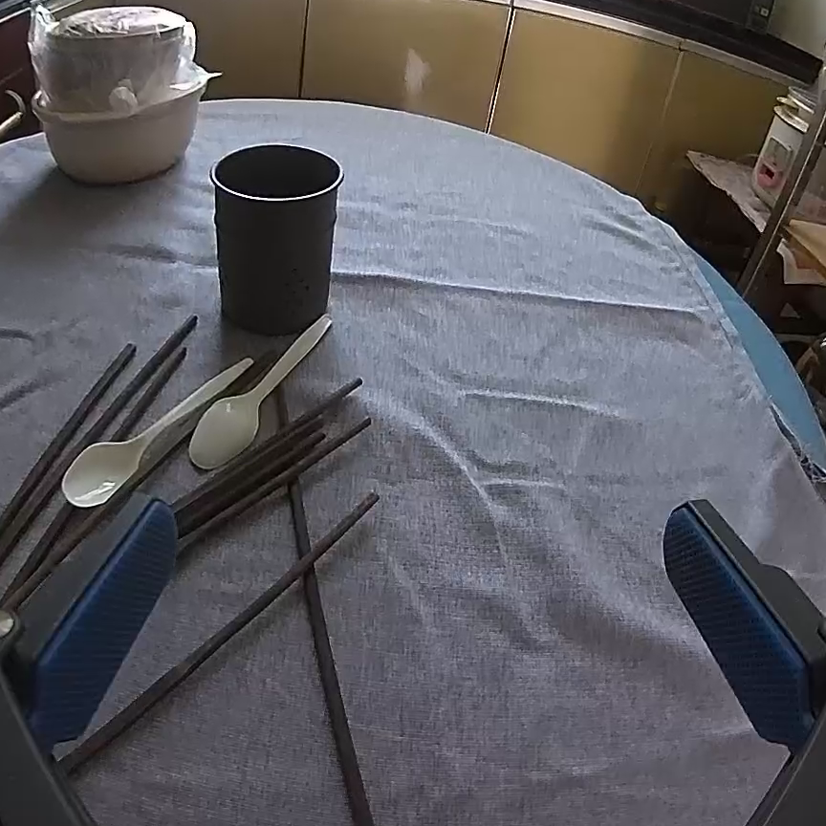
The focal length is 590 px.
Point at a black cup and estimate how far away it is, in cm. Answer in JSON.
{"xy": [296, 229], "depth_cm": 33.2}
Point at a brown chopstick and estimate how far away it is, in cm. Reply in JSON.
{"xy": [355, 786], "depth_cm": 17.9}
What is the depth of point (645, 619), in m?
0.254
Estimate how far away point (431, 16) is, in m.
1.099
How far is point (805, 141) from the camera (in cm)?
70.2
